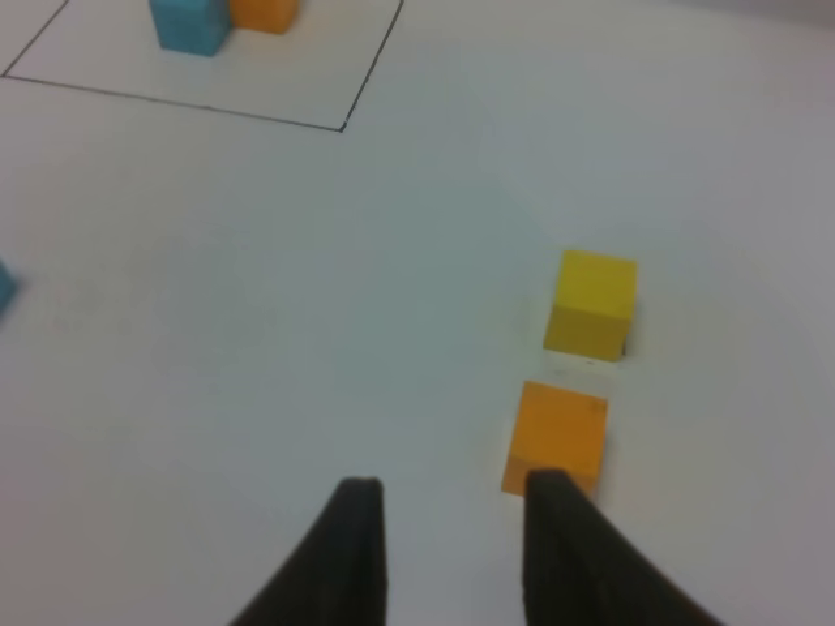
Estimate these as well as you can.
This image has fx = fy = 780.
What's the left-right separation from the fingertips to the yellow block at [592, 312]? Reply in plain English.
Seen from the wrist camera, the yellow block at [592, 312] is offset from the fingertips by 9 cm right.
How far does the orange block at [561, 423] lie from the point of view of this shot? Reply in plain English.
The orange block at [561, 423] has a depth from the camera of 36 cm.
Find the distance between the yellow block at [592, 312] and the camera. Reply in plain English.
The distance between the lens and the yellow block at [592, 312] is 40 cm.
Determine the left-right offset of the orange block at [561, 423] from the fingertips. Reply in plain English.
I need to move sideways to line up with the orange block at [561, 423], and the move is 6 cm right.
